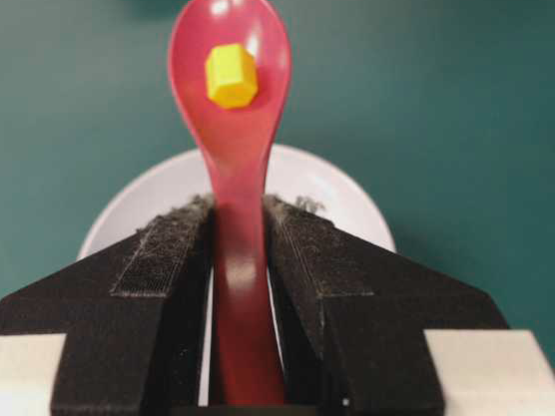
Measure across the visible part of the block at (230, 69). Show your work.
Actual size ≈ 1.5 cm
Edge pixels: (228, 45), (234, 109)
Size in pixels = sqrt((234 - 228)^2 + (109 - 45)^2) = 64 px
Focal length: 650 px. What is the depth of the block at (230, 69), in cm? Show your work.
Distance from the camera = focal length * actual size / size in pixels = 650 * 1.5 / 64 = 15.2 cm
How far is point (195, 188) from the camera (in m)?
0.35
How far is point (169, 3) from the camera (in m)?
0.51
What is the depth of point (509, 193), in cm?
37.1
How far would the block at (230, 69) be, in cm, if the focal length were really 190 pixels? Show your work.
Distance from the camera = focal length * actual size / size in pixels = 190 * 1.5 / 64 = 4.5 cm
